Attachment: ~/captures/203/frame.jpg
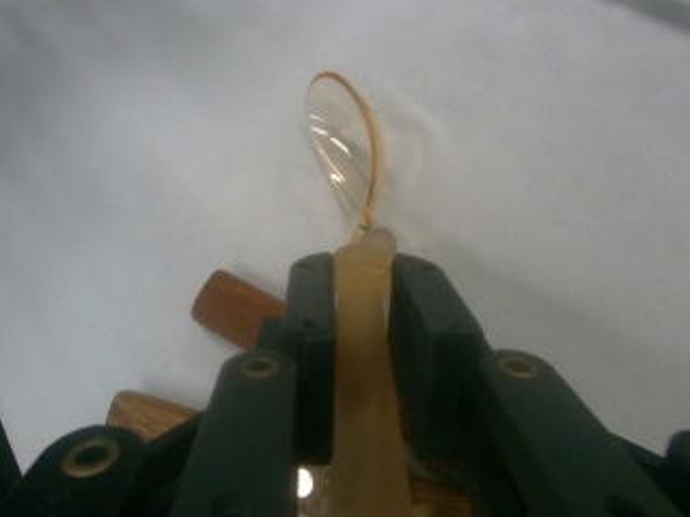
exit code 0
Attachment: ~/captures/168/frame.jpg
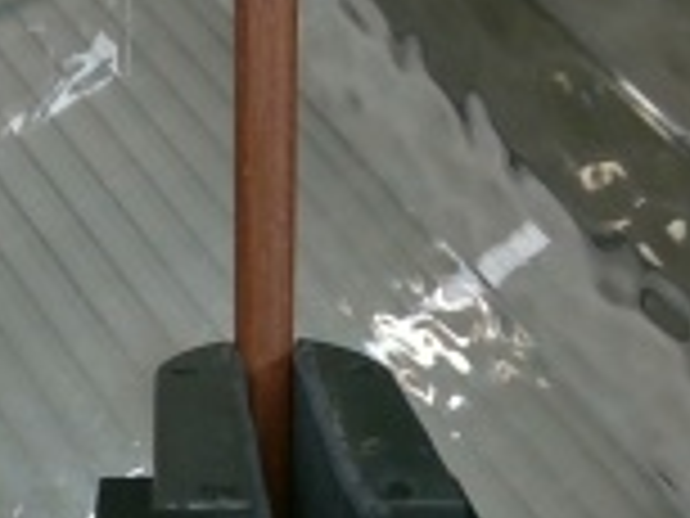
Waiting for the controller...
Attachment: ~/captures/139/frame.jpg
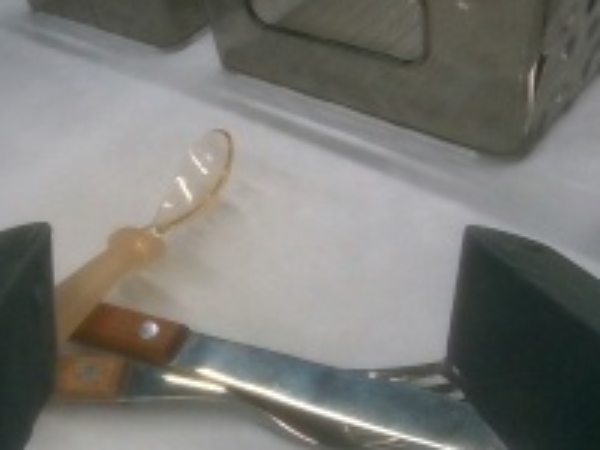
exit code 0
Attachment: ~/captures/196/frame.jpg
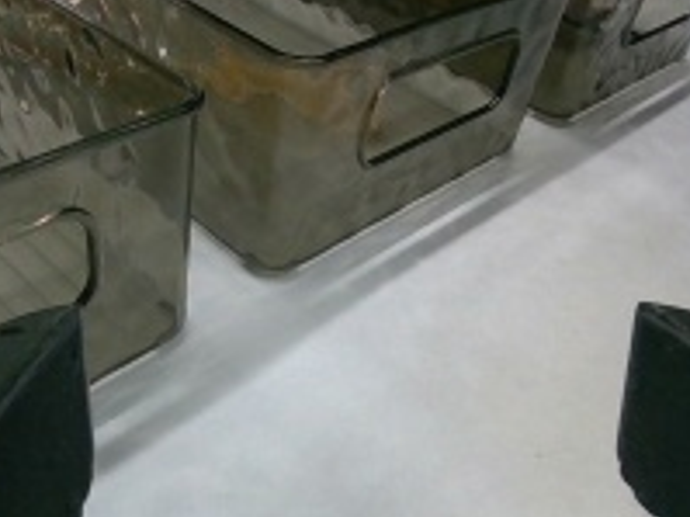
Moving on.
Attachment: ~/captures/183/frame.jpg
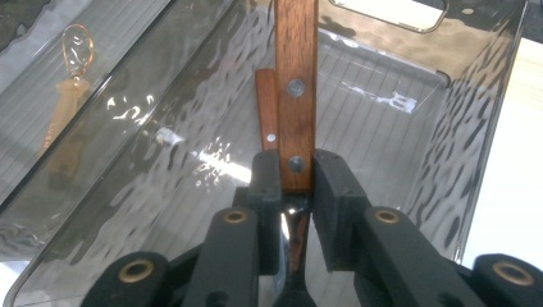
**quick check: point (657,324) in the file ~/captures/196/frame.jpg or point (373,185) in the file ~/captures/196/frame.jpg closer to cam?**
point (657,324) in the file ~/captures/196/frame.jpg

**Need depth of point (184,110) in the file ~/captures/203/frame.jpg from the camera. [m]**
0.164

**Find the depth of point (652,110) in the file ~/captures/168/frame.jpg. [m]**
0.177

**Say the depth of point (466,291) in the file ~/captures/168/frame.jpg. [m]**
0.238

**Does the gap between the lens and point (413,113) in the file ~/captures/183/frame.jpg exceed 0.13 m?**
Yes

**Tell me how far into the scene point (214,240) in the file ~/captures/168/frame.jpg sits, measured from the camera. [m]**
0.235

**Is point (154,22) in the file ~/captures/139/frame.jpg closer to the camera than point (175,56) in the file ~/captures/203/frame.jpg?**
No

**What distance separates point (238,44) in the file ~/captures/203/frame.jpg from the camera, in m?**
0.165

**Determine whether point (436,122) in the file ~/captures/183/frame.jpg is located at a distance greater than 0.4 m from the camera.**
No

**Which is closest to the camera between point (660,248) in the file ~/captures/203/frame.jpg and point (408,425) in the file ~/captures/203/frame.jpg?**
point (408,425) in the file ~/captures/203/frame.jpg

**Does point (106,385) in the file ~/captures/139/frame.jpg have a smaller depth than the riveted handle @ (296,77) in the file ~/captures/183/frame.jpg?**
No

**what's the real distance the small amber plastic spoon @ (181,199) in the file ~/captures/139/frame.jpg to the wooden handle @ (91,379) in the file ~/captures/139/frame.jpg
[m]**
0.089

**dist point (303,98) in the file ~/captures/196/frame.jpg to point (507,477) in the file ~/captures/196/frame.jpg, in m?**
0.115

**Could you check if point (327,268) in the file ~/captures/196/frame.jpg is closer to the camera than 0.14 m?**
No

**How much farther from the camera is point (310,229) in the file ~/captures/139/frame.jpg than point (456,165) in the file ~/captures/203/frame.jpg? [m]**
0.103

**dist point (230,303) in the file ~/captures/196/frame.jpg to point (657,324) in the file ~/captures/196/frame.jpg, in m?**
0.162

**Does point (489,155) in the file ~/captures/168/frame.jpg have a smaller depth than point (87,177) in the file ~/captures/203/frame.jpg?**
No

